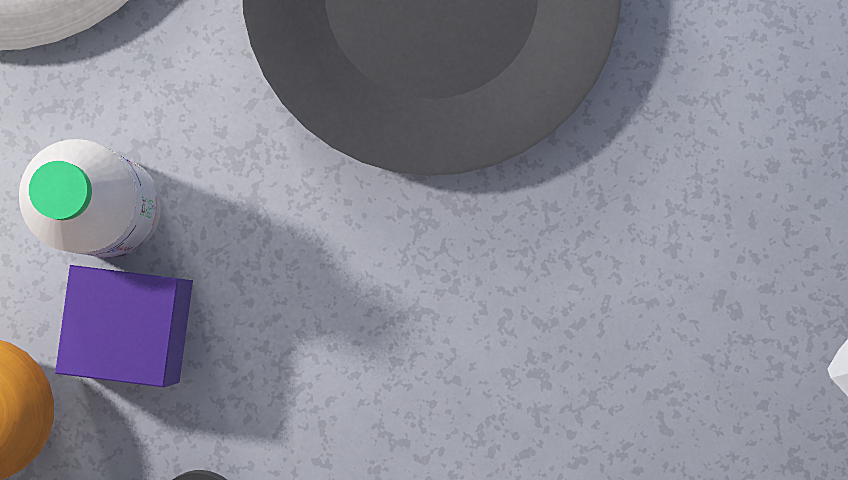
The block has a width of 73 mm.
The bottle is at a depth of 859 mm.
